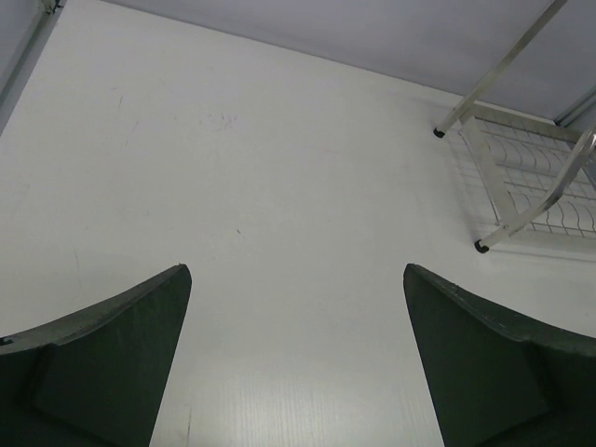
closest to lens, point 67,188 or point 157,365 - point 157,365
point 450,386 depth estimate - 0.103 metres
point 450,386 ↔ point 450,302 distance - 0.024 metres
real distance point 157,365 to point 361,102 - 0.658 metres
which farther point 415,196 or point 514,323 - point 415,196
